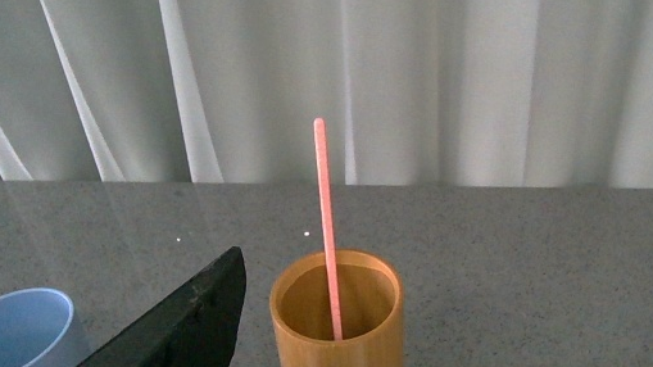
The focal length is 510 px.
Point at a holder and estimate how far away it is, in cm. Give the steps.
Position in the image: (338, 349)
Edge pixels: (278, 350), (403, 348)
Size in pixels = sqrt((403 - 278)**2 + (350 - 348)**2) = 125 px
True size ~ 7.5 cm
Distance = focal length * true size / size in pixels = 510 * 7.5 / 125 = 30.6 cm
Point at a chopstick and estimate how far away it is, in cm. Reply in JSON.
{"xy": [326, 217], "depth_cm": 33.4}
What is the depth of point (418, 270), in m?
0.516
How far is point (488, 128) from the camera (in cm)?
61.0
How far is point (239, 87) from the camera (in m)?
0.593
